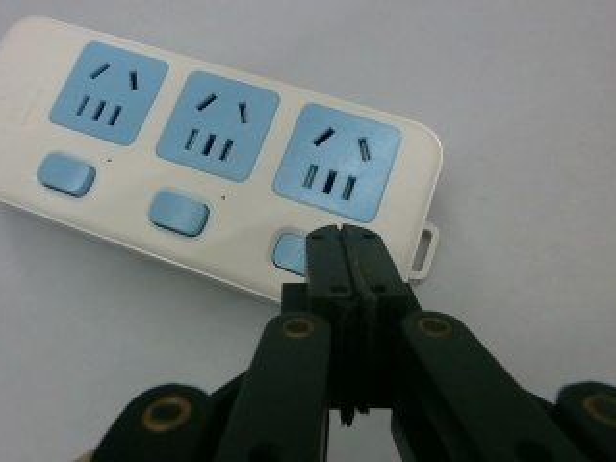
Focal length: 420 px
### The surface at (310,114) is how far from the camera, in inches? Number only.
5.5

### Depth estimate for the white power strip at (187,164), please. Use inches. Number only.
5.4

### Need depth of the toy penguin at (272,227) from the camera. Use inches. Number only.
No toy penguin in this image.

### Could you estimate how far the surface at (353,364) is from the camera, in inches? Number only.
3.1

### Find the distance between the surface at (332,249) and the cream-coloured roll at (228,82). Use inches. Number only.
Cream-coloured roll not visible.

